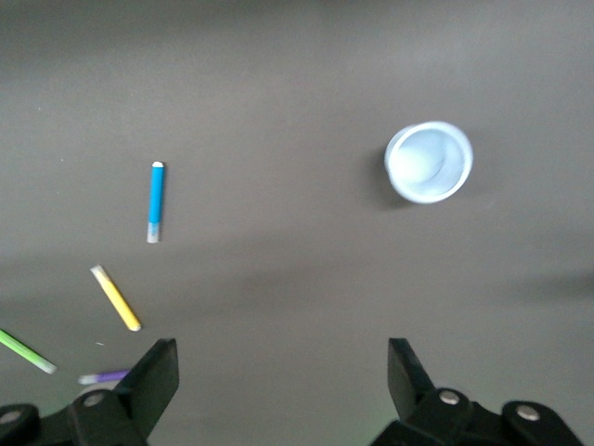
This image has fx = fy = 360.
Operator: From this vantage point, how far off is the spot at column 233, row 111? Tell me briefly.
Robot: The spot at column 233, row 111 lies at roughly 20.4 inches from the camera.
Operator: From this vantage point, how far off is the spot at column 90, row 320? Tell me briefly.
Robot: The spot at column 90, row 320 lies at roughly 25.7 inches from the camera.
Operator: From this vantage point, how far off is the spot at column 170, row 37? Tell me briefly.
Robot: The spot at column 170, row 37 lies at roughly 19.7 inches from the camera.
